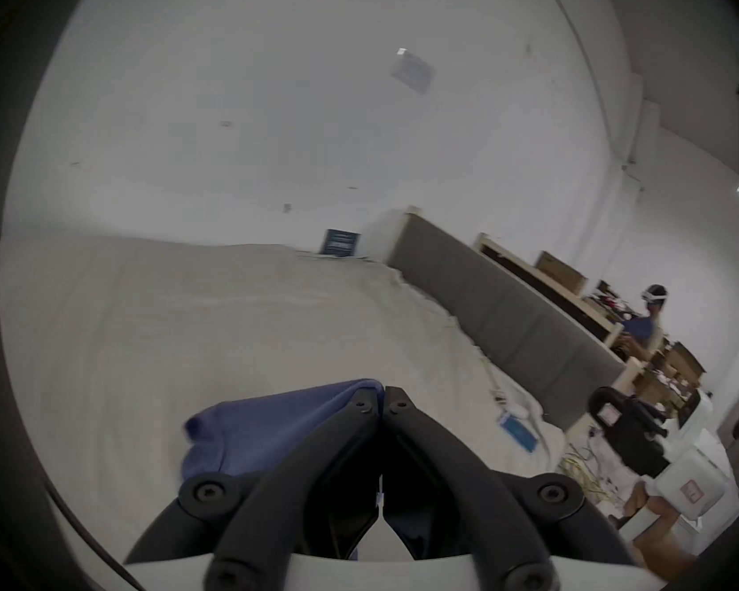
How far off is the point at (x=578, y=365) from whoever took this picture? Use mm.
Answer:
558mm
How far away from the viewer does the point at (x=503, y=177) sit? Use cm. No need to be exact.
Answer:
152cm
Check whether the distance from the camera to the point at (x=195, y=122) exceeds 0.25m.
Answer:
Yes
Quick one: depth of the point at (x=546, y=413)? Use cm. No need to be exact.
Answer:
61cm
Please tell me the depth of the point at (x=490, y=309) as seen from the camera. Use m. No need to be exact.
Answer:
0.82m
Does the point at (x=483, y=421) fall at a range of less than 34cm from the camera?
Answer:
No
